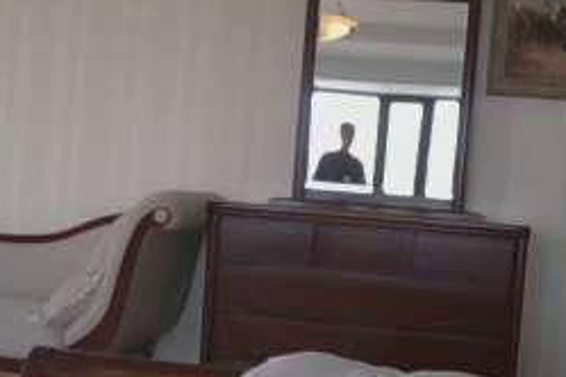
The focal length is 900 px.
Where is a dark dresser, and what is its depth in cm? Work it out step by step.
Position in the image: (389, 289)
Edges: (207, 278), (521, 297)
Apparent span = sqrt((521 - 207)**2 + (297 - 278)**2) = 315 px
Real span ~ 111.6 cm
Depth = focal length * real span / apparent span = 900 * 111.6 / 315 = 318.9 cm
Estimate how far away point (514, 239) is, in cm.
311.2
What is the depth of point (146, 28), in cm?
370.7
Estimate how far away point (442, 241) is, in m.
3.144
